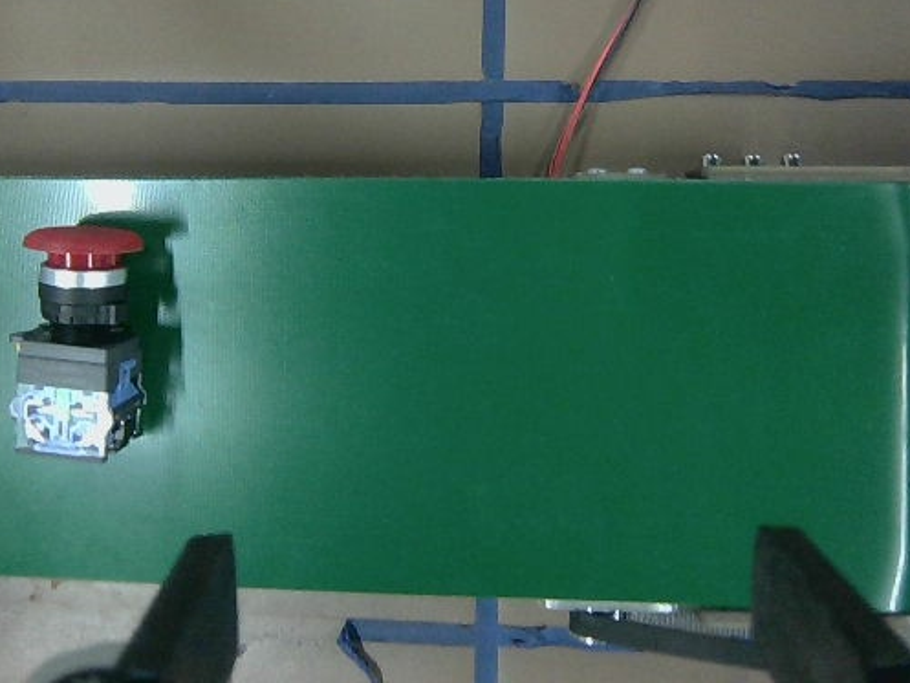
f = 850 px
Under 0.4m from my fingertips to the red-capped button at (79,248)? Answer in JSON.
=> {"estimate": true}
